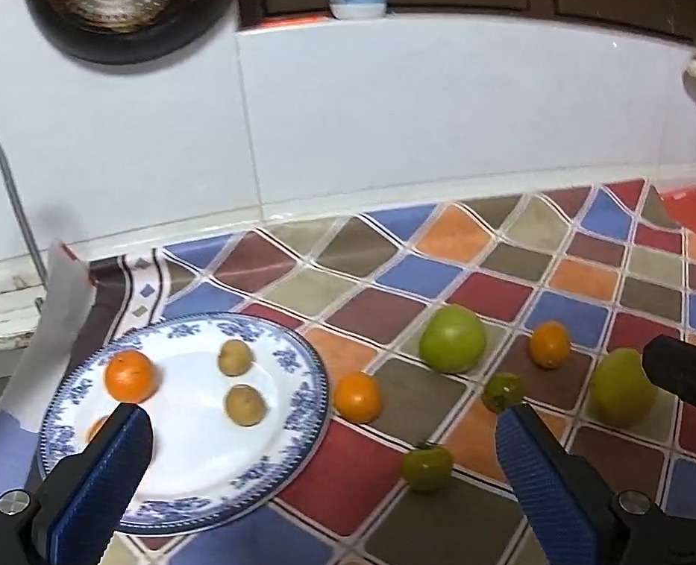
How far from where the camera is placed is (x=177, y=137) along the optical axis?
0.429 m

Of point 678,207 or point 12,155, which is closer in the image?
point 12,155

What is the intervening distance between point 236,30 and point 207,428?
0.365 meters

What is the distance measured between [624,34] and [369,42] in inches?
14.36

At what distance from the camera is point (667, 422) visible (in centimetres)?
26.0

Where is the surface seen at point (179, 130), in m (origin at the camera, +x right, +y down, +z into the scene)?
(-0.170, -0.155, 0.426)

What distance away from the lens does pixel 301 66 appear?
42.2 centimetres

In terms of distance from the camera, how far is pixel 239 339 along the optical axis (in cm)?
34.4

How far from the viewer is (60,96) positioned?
37.4 centimetres

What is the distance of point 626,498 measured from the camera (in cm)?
6.9

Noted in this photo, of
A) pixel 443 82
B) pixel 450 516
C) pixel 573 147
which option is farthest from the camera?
pixel 573 147

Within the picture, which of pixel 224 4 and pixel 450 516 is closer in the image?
pixel 450 516

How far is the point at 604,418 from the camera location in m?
0.272

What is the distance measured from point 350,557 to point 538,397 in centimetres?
17.3

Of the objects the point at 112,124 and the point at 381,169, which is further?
the point at 381,169

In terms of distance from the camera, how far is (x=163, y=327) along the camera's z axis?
38.6 centimetres

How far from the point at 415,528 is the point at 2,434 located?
0.321 metres

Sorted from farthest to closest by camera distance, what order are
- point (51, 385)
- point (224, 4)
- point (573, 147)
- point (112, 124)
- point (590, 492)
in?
1. point (573, 147)
2. point (112, 124)
3. point (224, 4)
4. point (51, 385)
5. point (590, 492)

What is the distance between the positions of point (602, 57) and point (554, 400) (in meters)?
0.451

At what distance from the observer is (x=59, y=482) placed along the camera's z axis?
0.232ft

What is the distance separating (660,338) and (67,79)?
1.672ft

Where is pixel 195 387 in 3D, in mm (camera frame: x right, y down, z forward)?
(-117, 81, 332)

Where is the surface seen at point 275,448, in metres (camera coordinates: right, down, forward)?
(-0.044, 0.104, 0.270)
